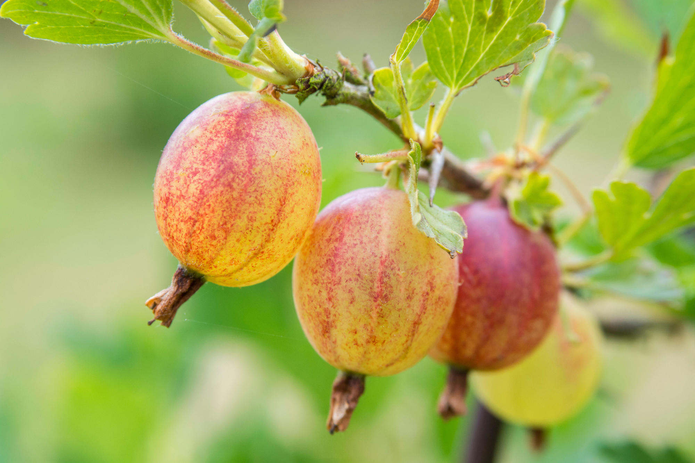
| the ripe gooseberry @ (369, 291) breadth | 1.8 centimeters |
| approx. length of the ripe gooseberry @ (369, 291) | 2.7 centimeters |
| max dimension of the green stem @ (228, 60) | 1.4 centimeters |
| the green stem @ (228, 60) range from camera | 7.7 centimeters |
